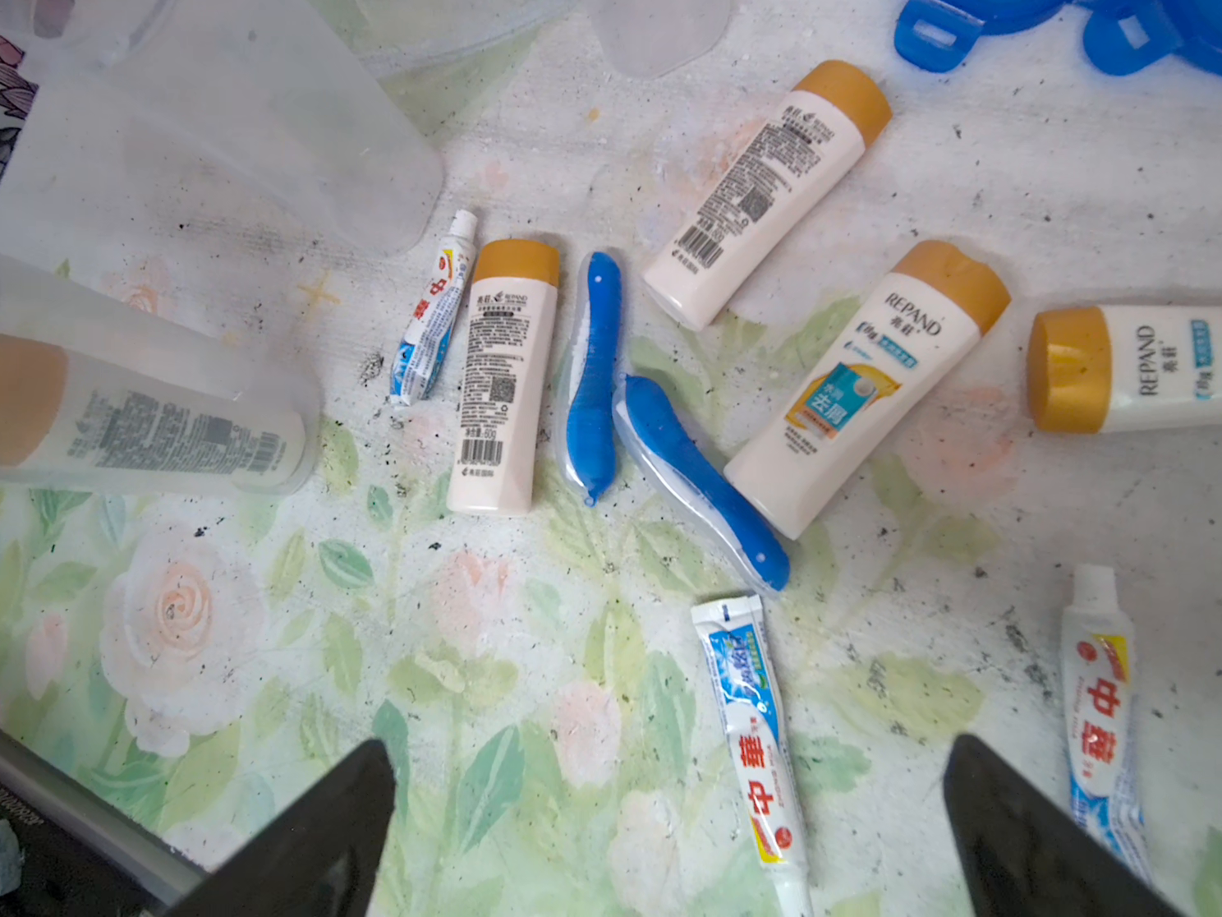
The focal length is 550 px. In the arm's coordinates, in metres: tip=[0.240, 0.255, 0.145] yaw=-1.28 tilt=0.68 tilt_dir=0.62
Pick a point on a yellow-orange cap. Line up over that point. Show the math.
Yellow-orange cap: pixel (835, 80)
Spot straight below the gripper: (749, 642)
Gap right in the image ~ 0.041 m
Gap up in the image ~ 0.213 m
Image right, in the arm's axes = (cos(yaw), sin(yaw)) = (cos(-1.28), sin(-1.28)) = (0.287, -0.958)
Image up, in the arm's axes = (-sin(yaw), cos(yaw)) = (0.958, 0.287)
Move = gap right * image right + gap up * image up = 0.041 * (0.287, -0.958) + 0.213 * (0.958, 0.287) = (0.216, 0.022) m
New position = tip + move = (0.240, 0.255) + (0.216, 0.022) = (0.456, 0.277) m
Length of the move = sqrt(0.216**2 + 0.022**2) = 0.217 m
Lined up before the move (within 0.02 m)? 0.217 >= 0.02, so no
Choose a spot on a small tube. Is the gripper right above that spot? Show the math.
Small tube: pixel (512, 292)
Spot straight below the gripper: (749, 642)
Gap right in the image ~ -0.102 m
Gap up in the image ~ 0.140 m
Image right, in the arm's axes = (cos(yaw), sin(yaw)) = (cos(-1.28), sin(-1.28)) = (0.287, -0.958)
Image up, in the arm's axes = (-sin(yaw), cos(yaw)) = (0.958, 0.287)
Move = gap right * image right + gap up * image up = -0.102 * (0.287, -0.958) + 0.140 * (0.958, 0.287) = (0.105, 0.138) m
New position = tip + move = (0.240, 0.255) + (0.105, 0.138) = (0.345, 0.393) m
Length of the move = sqrt(0.105**2 + 0.138**2) = 0.173 m
Lined up (within 0.02 m)? 0.173 >= 0.02, so no
